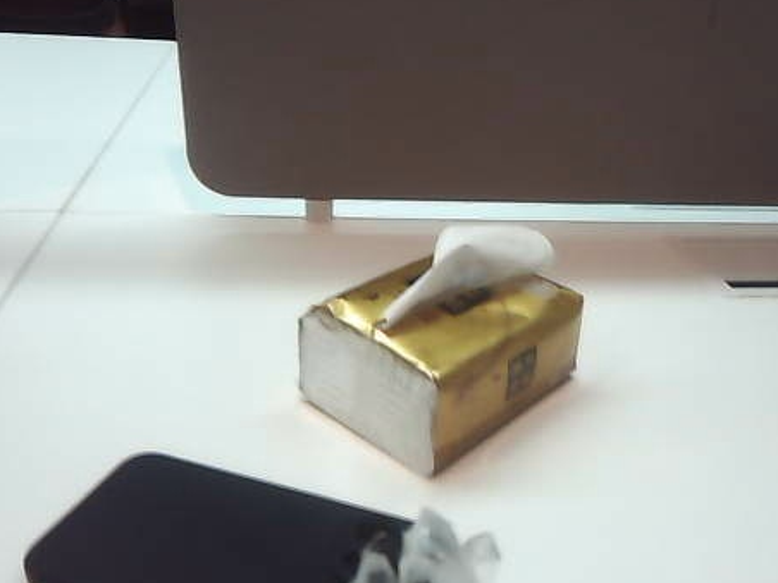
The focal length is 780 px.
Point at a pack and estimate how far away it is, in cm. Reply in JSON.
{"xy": [443, 362], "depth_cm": 37.5}
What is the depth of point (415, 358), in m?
0.37
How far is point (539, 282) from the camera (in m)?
0.46
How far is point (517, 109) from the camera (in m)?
0.65
